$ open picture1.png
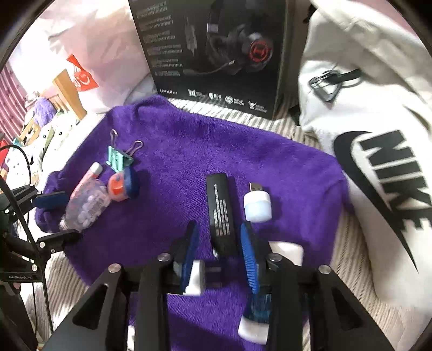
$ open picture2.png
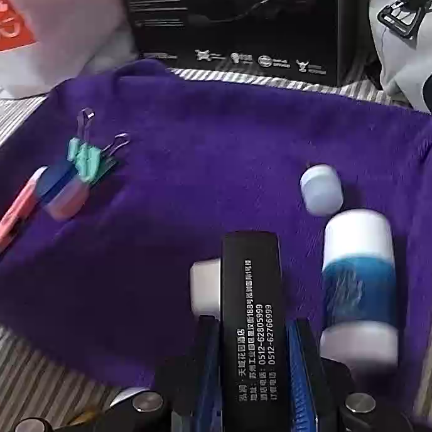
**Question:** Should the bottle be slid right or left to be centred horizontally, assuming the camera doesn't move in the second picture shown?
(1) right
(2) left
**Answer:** (2) left

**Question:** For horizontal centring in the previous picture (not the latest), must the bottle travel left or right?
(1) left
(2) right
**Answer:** (2) right

